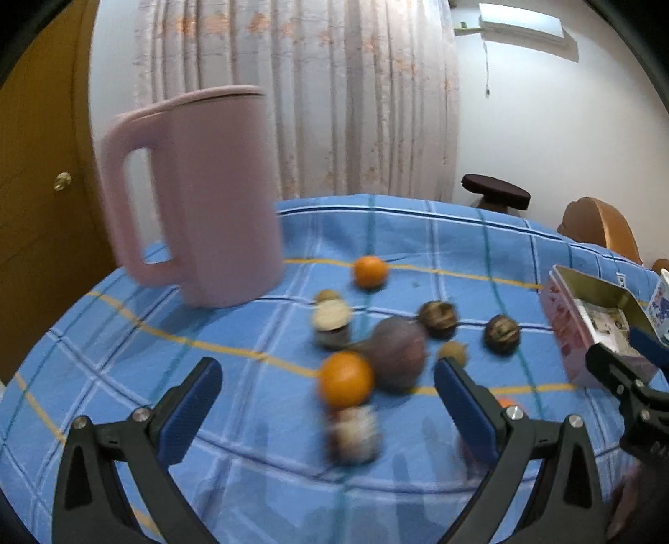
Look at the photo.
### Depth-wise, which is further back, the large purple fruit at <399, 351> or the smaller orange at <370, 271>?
smaller orange

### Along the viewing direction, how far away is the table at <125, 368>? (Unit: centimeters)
17.4

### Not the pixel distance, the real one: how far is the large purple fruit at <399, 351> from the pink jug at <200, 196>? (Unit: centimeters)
19.6

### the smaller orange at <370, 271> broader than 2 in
No.

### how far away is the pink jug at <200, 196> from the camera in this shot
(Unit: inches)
7.5

